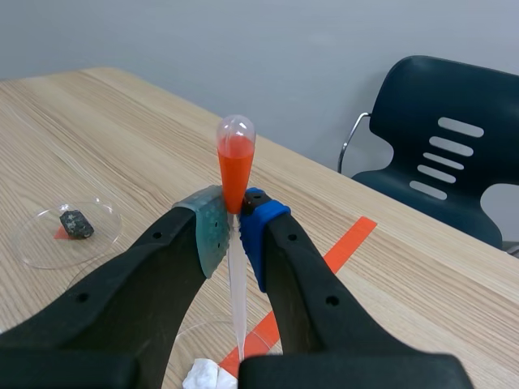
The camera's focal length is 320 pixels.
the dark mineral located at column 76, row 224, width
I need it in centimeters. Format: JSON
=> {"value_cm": 2.0}
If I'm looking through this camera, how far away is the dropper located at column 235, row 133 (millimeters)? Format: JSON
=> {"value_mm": 95}
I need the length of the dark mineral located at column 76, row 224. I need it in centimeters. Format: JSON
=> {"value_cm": 3.1}
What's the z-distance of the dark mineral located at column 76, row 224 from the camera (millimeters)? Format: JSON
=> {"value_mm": 294}
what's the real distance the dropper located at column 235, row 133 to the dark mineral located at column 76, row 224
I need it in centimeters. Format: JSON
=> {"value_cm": 26.4}
